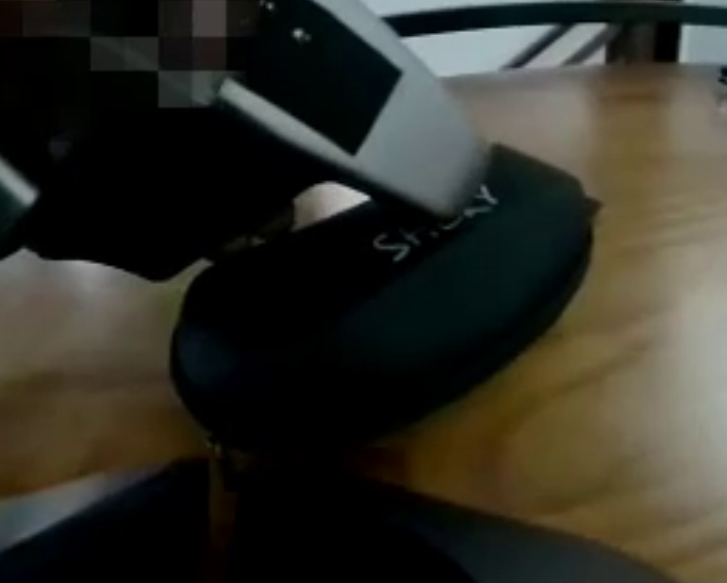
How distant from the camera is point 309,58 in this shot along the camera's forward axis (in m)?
0.093

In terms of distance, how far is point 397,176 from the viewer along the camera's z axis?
11.5 centimetres

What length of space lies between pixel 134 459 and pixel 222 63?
124 millimetres

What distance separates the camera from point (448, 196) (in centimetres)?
12.7

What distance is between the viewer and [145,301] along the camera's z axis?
0.601 ft

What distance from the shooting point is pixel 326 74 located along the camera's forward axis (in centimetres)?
9.6

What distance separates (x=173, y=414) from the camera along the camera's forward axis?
5.45 inches

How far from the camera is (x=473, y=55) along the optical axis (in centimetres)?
186.4

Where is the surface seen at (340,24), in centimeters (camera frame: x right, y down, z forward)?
(-0.2, -6.3, 9.2)

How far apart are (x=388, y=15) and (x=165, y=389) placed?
524mm

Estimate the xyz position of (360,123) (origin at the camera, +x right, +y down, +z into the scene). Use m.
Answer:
(0.001, -0.041, 0.104)

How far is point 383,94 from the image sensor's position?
10.4 centimetres

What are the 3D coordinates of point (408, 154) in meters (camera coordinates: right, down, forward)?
(0.013, -0.036, 0.114)

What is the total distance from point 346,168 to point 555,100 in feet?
1.163

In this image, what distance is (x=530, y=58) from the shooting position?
6.248 feet
